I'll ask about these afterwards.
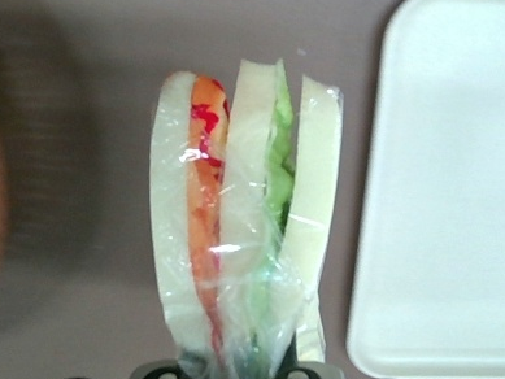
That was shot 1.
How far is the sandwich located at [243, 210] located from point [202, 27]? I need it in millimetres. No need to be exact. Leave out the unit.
182

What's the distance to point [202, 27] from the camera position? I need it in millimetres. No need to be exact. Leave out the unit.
280

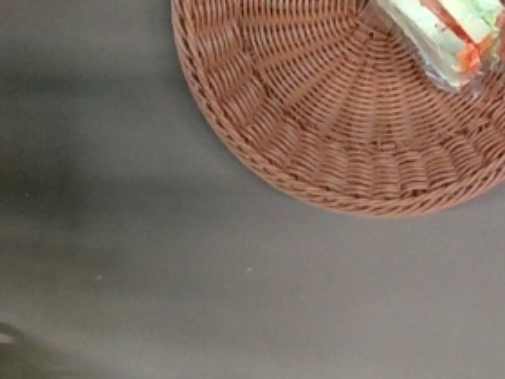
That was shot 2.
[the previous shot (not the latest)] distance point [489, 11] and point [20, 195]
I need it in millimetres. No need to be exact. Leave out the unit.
298

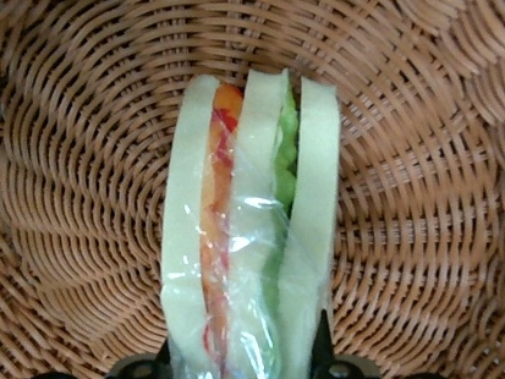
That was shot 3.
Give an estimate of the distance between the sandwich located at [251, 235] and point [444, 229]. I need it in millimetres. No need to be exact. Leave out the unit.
86

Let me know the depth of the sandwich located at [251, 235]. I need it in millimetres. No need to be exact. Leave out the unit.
130

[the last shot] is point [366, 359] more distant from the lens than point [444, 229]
No.

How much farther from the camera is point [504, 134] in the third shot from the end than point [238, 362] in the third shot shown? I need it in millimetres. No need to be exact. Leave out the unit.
171

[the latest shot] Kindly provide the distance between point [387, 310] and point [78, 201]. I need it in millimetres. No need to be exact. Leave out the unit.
140

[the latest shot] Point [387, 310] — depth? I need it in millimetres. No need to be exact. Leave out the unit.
195

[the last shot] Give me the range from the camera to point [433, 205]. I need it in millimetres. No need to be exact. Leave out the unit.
174

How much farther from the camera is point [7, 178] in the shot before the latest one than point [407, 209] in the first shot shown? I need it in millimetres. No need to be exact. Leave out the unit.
324

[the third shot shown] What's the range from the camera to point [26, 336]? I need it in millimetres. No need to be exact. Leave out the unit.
240

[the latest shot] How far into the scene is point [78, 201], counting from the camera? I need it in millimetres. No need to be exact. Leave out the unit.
212

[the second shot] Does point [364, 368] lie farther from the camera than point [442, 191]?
Yes.

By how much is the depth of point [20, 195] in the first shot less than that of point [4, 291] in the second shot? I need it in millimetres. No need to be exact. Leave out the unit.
360

